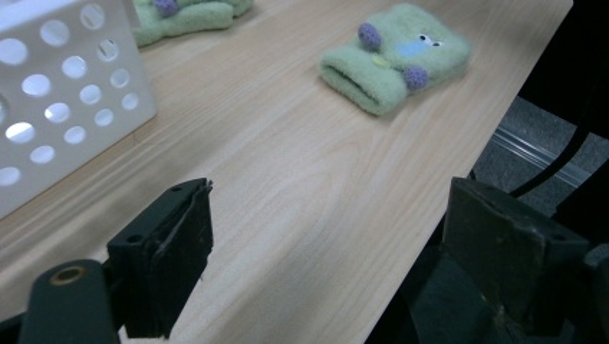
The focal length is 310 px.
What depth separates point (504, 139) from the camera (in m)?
1.075

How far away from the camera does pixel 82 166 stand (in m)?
0.160

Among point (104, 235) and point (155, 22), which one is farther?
point (155, 22)

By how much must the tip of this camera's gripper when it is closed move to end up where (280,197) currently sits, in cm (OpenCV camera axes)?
(-2.2, 0.6, 5.1)

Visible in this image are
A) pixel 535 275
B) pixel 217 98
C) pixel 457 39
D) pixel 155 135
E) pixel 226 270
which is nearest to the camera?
pixel 535 275

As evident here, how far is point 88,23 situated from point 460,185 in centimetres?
14.5

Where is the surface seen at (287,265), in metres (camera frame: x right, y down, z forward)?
(-0.008, 0.044, 0.146)

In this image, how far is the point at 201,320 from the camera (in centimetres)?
12.9

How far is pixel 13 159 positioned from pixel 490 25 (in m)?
0.362

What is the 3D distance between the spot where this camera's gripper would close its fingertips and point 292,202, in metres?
0.054

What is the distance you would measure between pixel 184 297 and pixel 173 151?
0.112m

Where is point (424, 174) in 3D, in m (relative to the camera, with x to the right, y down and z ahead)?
(0.071, 0.001, 0.185)

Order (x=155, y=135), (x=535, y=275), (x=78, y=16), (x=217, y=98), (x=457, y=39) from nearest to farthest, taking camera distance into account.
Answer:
1. (x=535, y=275)
2. (x=78, y=16)
3. (x=155, y=135)
4. (x=217, y=98)
5. (x=457, y=39)

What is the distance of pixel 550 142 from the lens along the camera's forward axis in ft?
3.593

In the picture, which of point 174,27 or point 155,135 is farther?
point 174,27

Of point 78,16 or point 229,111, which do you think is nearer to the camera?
point 78,16

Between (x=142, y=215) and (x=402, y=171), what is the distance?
0.147 metres

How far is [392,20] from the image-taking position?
0.753 ft

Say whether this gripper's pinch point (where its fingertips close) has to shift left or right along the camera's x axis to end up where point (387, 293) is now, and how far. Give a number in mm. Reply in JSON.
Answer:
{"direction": "right", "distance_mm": 29}

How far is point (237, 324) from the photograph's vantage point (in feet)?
0.425

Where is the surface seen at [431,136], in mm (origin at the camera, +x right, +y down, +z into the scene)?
(83, -23, 202)

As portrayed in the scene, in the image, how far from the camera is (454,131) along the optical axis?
0.681 feet

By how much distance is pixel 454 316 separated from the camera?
0.221 metres

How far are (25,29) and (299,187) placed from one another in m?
0.123

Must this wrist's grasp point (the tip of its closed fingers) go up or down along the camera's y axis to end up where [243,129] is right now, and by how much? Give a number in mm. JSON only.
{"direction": "up", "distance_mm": 33}

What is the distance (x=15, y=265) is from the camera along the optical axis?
131 millimetres

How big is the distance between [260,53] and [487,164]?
3.273 feet
